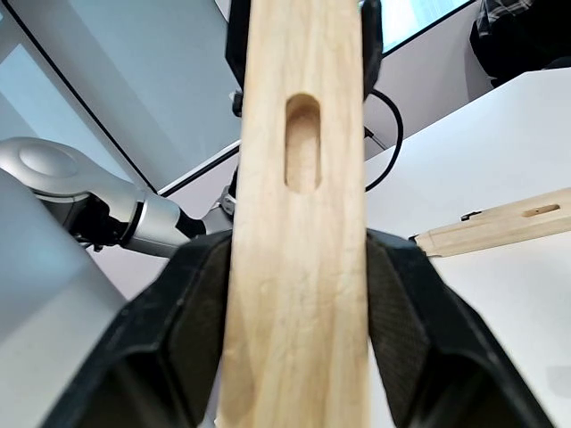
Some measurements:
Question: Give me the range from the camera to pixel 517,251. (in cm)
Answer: 27.0 cm.

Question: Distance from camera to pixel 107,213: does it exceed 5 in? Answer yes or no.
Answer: Yes.

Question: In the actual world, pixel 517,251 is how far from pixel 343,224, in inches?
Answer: 11.2 in.

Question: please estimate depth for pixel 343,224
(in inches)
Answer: 3.2 in.

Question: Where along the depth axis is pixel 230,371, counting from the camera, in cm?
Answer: 7.4 cm.

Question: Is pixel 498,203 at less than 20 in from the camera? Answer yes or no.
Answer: Yes.

